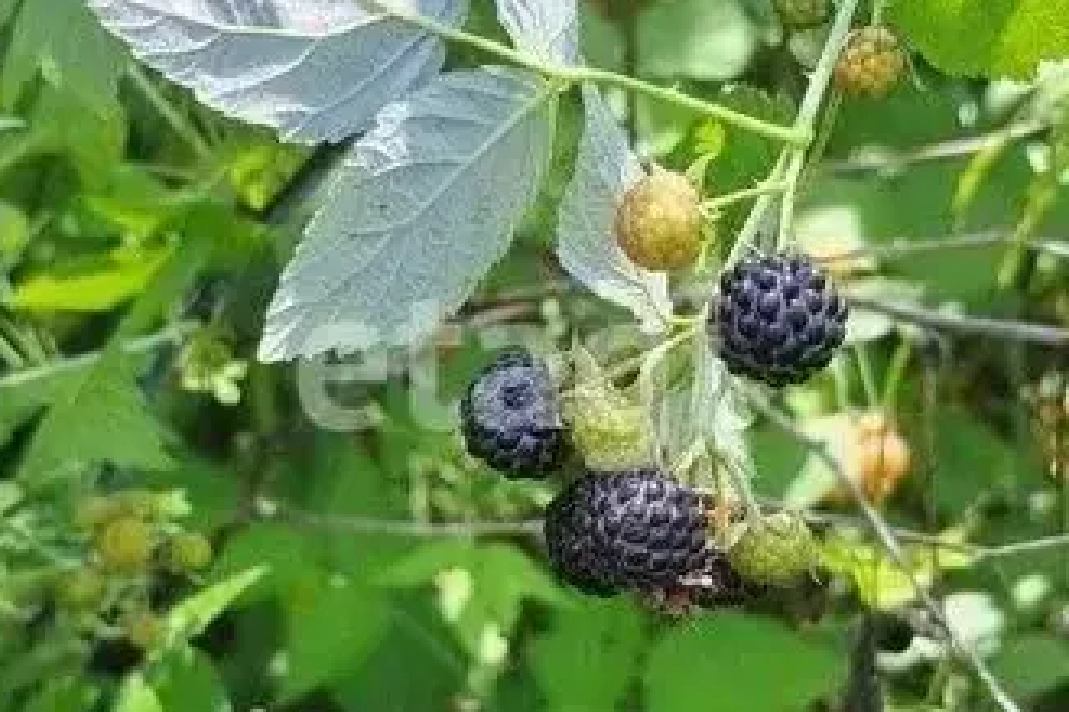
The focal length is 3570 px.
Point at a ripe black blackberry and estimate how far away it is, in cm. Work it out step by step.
Pixel: (625, 534)
Endpoints: (547, 538), (703, 528)
Apparent size = √((703 − 547)² + (538 − 528)²) = 156 px
Actual size ≈ 1.5 cm
Distance from the camera = focal length × actual size ÷ apparent size = 3570 × 1.5 ÷ 156 = 34.3 cm
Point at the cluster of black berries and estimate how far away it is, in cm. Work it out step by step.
Pixel: (644, 499)
Endpoints: (547, 544), (826, 277)
Apparent size = √((826 − 547)² + (544 − 277)²) = 386 px
Actual size ≈ 3.7 cm
Distance from the camera = focal length × actual size ÷ apparent size = 3570 × 3.7 ÷ 386 = 34.2 cm
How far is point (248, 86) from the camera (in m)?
0.339
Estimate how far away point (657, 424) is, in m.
0.355
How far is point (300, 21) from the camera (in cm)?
34.0
